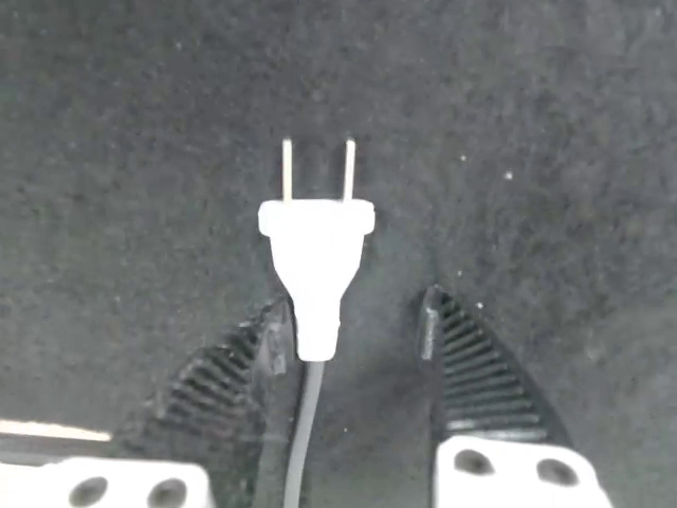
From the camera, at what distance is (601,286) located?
0.122m

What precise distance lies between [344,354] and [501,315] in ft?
0.137

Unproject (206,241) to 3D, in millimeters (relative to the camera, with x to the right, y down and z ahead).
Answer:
(-29, -1, 113)

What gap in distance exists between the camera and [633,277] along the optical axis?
12.2 cm

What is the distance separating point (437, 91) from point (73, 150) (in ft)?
0.259

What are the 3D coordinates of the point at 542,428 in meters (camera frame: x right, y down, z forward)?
(0.036, 0.031, 0.084)

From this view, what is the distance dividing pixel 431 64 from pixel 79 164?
0.256 feet

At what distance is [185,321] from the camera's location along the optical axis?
0.120 meters

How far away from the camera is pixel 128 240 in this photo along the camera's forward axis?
0.367 feet

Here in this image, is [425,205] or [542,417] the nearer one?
[542,417]

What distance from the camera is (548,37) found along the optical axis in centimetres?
9.9

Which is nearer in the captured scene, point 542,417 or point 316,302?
point 542,417

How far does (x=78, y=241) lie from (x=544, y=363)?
122 mm

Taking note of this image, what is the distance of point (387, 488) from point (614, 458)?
0.069m

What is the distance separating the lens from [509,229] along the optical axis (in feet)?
0.377

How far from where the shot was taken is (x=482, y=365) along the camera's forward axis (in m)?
0.097

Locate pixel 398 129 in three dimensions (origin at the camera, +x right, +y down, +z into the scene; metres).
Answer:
(0.014, -0.026, 0.105)

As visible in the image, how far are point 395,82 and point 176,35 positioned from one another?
4.5 centimetres

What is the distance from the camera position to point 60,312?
11.8cm

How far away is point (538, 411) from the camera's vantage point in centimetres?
8.7
